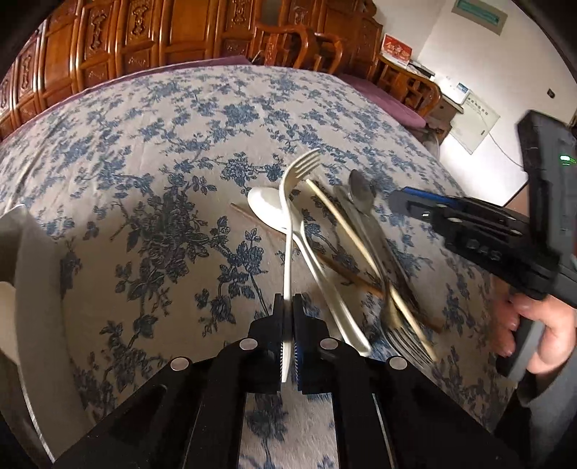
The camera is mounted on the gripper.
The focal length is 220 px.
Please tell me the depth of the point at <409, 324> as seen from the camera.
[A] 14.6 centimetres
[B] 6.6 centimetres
A
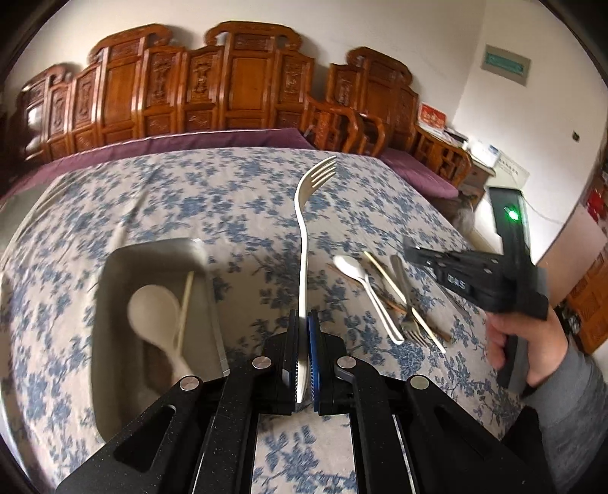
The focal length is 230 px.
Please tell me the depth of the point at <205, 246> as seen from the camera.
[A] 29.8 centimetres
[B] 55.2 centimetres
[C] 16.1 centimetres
A
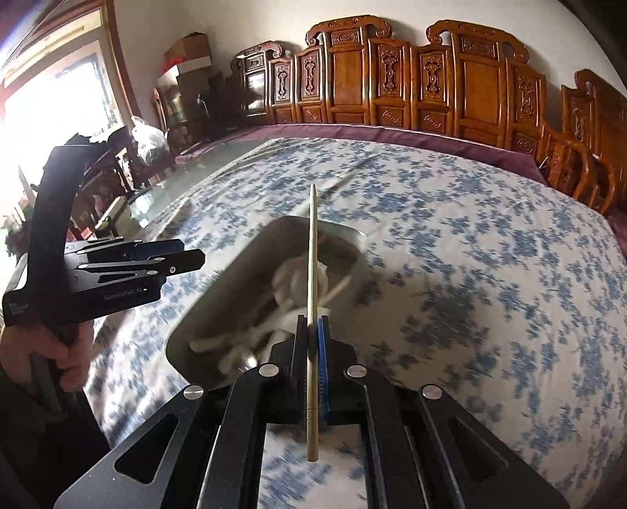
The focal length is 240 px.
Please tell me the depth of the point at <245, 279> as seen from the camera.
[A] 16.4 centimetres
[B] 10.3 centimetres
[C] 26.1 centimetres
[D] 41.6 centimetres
C
